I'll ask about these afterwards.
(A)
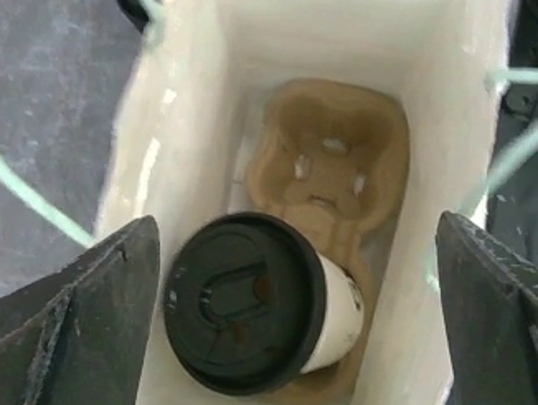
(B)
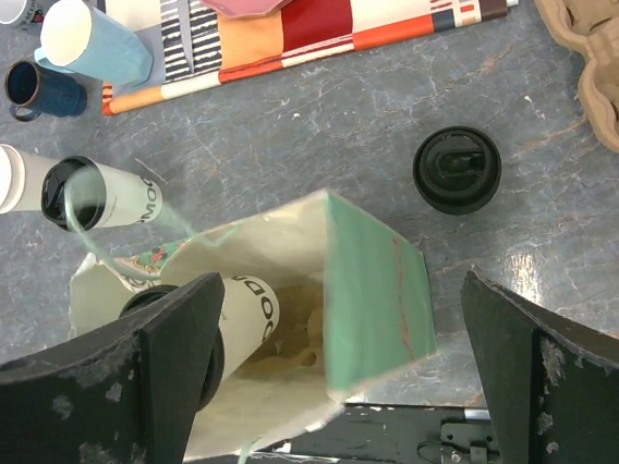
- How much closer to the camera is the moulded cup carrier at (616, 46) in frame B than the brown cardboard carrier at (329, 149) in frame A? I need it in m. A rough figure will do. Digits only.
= 0.10
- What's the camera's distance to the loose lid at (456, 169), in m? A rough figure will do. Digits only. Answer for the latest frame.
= 0.43
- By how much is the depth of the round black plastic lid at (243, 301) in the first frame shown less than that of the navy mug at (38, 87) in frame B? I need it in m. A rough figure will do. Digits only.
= 0.26
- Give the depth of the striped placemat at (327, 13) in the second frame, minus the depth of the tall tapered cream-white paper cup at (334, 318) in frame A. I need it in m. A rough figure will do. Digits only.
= 0.19
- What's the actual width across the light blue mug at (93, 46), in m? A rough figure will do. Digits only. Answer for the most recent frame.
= 0.08
